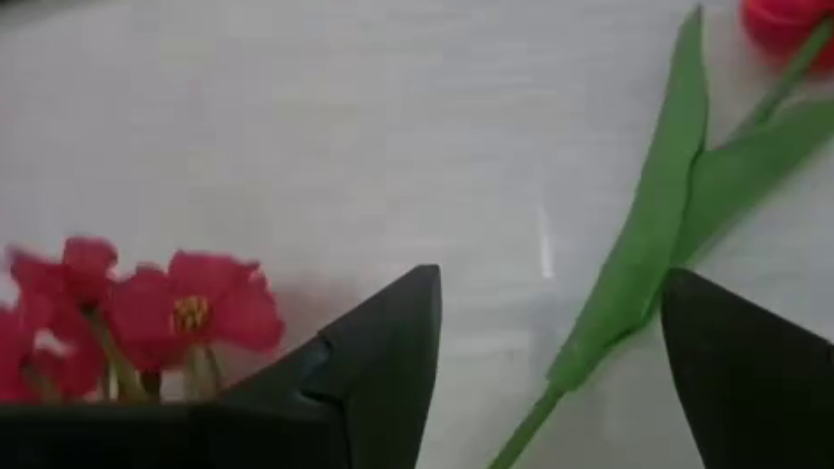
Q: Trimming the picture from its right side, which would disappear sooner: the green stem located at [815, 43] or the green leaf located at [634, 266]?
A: the green stem
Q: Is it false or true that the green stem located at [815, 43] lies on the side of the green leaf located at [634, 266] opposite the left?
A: true
